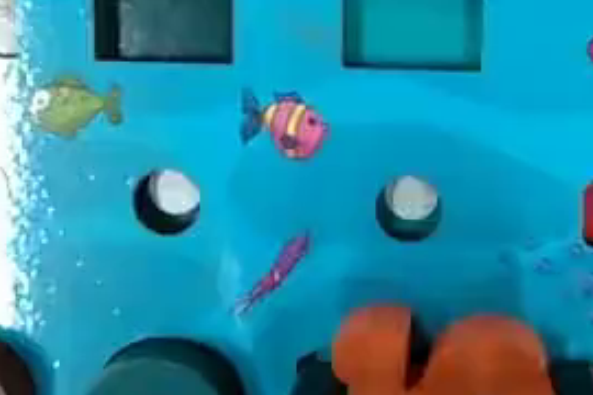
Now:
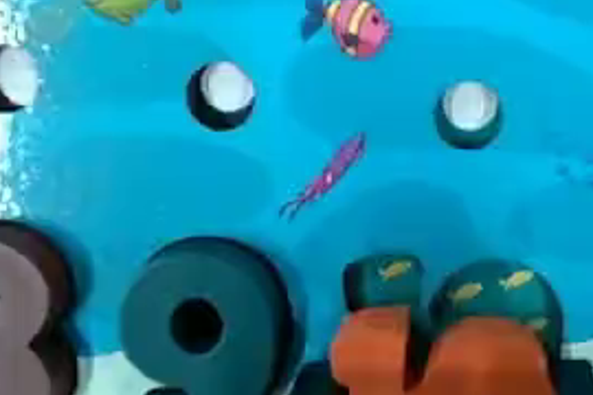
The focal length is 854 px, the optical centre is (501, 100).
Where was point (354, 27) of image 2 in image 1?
[292, 129]
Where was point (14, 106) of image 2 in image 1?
out of view
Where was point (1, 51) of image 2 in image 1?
out of view
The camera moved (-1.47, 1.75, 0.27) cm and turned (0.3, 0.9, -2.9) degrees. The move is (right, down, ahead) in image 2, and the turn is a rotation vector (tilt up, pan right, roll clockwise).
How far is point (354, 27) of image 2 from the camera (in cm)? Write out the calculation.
In image 1: (292, 129)
Lens distortion: small
With the camera's turn undone = (292, 129) rotated by (-0.3, -0.9, 2.9) degrees = (276, 123)
Disparity in y = 123 - 27 = 96 px
Pixels from centre = 123 - 100 = 23 px
Depth = (focal length × move down - pixels from centre × move ahead) / disparity = (854 × 1.75 - 23 × 0.27) / 96 = (1494.5 - 6.21) / 96 = 1488.29 / 96 = 15.5 cm
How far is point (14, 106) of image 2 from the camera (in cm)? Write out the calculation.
In image 1: out of view, so can't triangulate
Estimated depth ≈ 15.5 cm
